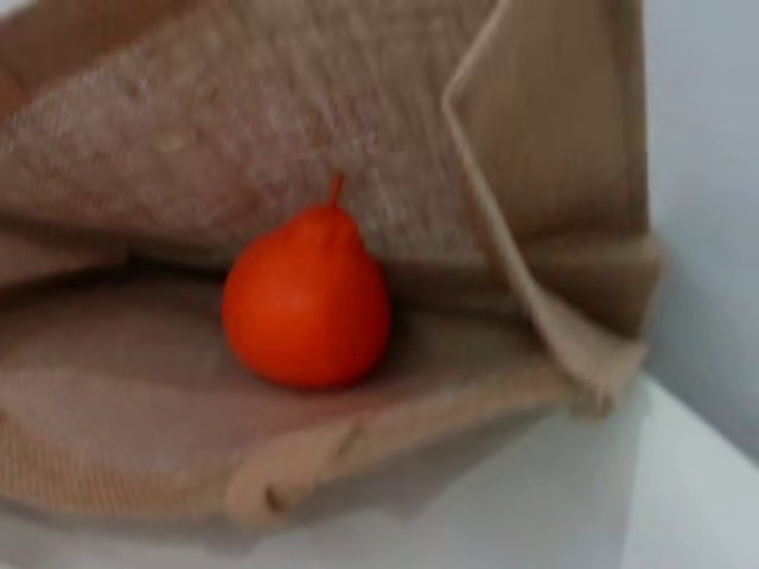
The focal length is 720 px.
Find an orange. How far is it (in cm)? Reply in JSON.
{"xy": [306, 301], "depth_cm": 30.6}
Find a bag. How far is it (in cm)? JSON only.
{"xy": [170, 127], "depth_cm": 29.6}
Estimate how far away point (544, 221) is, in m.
0.315
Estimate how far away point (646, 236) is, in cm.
33.5
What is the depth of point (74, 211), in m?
0.332
